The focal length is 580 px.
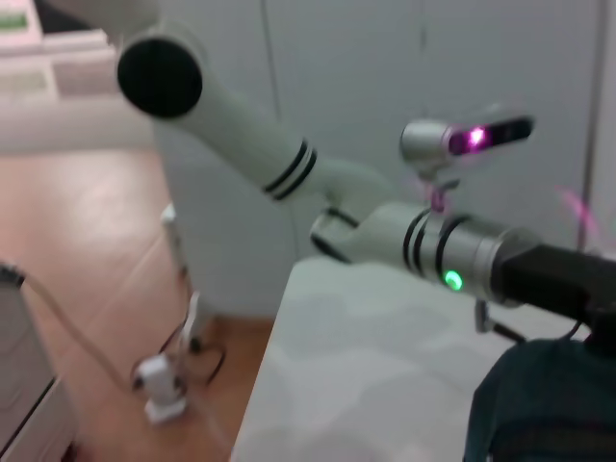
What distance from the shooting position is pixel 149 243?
105.62 inches

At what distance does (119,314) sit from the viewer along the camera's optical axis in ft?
7.10

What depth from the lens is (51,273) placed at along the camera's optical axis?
2.47 meters

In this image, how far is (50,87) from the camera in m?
3.77

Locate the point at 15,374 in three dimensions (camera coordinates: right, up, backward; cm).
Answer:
(-68.5, -32.6, -135.1)

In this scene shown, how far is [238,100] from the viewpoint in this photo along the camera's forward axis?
0.49 meters

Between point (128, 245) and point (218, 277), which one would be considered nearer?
point (218, 277)

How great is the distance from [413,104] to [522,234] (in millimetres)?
1009

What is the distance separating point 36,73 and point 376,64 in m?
3.15

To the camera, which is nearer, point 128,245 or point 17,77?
point 128,245

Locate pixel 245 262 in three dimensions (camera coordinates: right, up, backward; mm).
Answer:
(-201, -85, -1705)

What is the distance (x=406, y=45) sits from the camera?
1.30 meters

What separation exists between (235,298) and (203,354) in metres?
0.24

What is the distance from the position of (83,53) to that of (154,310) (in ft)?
7.27

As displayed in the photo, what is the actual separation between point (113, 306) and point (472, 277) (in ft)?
6.65

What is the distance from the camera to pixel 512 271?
15.01 inches

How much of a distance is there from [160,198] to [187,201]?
5.259ft

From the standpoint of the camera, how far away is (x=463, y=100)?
1.32 metres

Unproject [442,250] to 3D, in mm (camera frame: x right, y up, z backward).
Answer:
(91, -13, -415)

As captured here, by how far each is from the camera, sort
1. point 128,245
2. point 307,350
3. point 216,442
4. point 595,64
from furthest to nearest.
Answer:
point 128,245 → point 216,442 → point 595,64 → point 307,350

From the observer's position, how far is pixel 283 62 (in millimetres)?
1384

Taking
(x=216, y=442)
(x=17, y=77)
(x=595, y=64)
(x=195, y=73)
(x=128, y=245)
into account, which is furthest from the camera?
(x=17, y=77)
